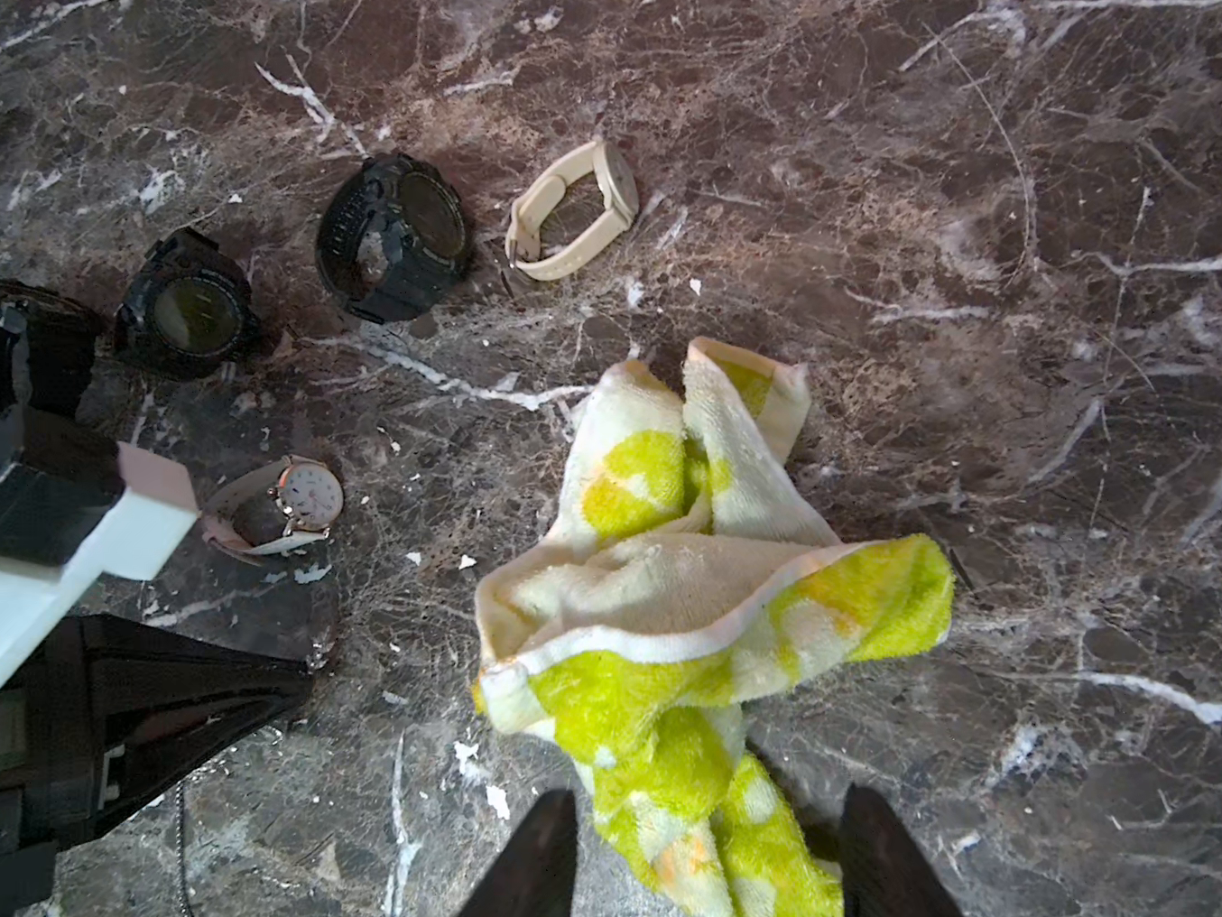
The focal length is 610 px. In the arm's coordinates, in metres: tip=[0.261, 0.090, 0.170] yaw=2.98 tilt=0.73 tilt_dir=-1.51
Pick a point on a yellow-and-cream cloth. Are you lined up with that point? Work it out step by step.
Yellow-and-cream cloth: at (689, 596)
Spot straight below the gripper: (781, 702)
Gap right in the picture ≈ -0.023 m
Gap up in the picture ≈ 0.037 m
Picture right, in the arm's axes = (cos(yaw), sin(yaw)) = (cos(2.98), sin(2.98)) = (-0.987, 0.161)
Picture up, in the arm's axes = (-sin(yaw), cos(yaw)) = (-0.161, -0.987)
Move = gap right × picture right + gap up × picture up = -0.023 × (-0.987, 0.161) + 0.037 × (-0.161, -0.987) = (0.017, -0.040) m
New position = tip + move = (0.261, 0.090) + (0.017, -0.040) = (0.278, 0.050) m
Length of the move = √(0.017² + (-0.040)²) = 0.043 m
Lined up (within 0.02 m)? 0.043 ≥ 0.02, so no
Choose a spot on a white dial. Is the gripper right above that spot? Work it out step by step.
White dial: at (310, 494)
Spot straight below the gripper: (781, 702)
Gap right in the picture ≈ -0.221 m
Gap up in the picture ≈ 0.084 m
Picture right, in the arm's axes = (cos(yaw), sin(yaw)) = (cos(2.98), sin(2.98)) = (-0.987, 0.161)
Picture up, in the arm's axes = (-sin(yaw), cos(yaw)) = (-0.161, -0.987)
Move = gap right × picture right + gap up × picture up = -0.221 × (-0.987, 0.161) + 0.084 × (-0.161, -0.987) = (0.205, -0.118) m
New position = tip + move = (0.261, 0.090) + (0.205, -0.118) = (0.466, -0.028) m
Length of the move = √(0.205² + (-0.118)²) = 0.237 m
Lined up (within 0.02 m)? 0.237 ≥ 0.02, so no
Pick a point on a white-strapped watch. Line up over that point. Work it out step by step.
White-strapped watch: at (598, 159)
Spot straight below the gripper: (781, 702)
Gap right in the picture ≈ -0.073 m
Gap up in the picture ≈ 0.217 m
Picture right, in the arm's axes = (cos(yaw), sin(yaw)) = (cos(2.98), sin(2.98)) = (-0.987, 0.161)
Picture up, in the arm's axes = (-sin(yaw), cos(yaw)) = (-0.161, -0.987)
Move = gap right × picture right + gap up × picture up = -0.073 × (-0.987, 0.161) + 0.217 × (-0.161, -0.987) = (0.037, -0.226) m
New position = tip + move = (0.261, 0.090) + (0.037, -0.226) = (0.298, -0.136) m
Length of the move = √(0.037² + (-0.226)²) = 0.229 m
Lined up before moving (within 0.02 m)? 0.229 ≥ 0.02, so no
